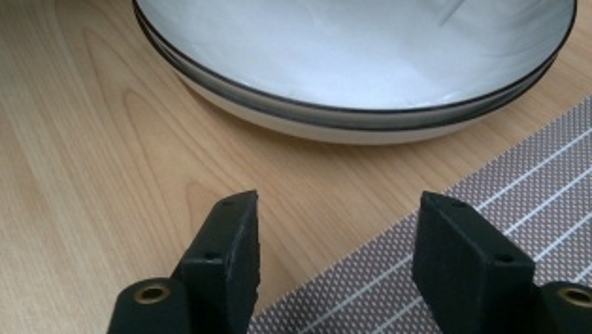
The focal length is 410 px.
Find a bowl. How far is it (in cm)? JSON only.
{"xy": [340, 61], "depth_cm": 17.9}
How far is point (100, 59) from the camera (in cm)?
18.8
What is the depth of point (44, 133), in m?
0.164
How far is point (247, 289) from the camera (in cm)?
8.8
